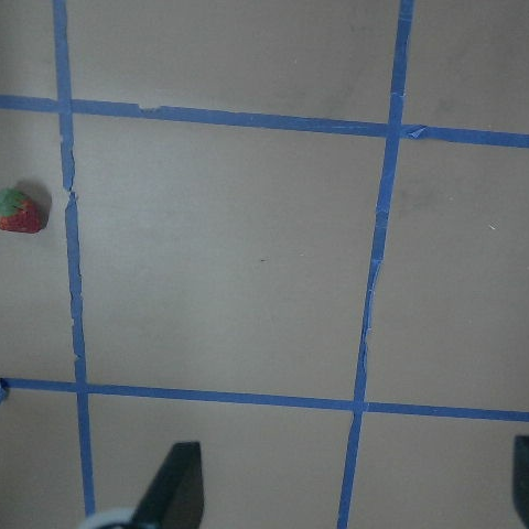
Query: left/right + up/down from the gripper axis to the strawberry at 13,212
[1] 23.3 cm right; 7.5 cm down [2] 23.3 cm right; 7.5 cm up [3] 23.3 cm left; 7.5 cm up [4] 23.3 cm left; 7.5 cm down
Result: 3
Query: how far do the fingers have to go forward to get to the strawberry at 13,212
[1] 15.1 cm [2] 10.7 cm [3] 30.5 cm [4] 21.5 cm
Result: 4
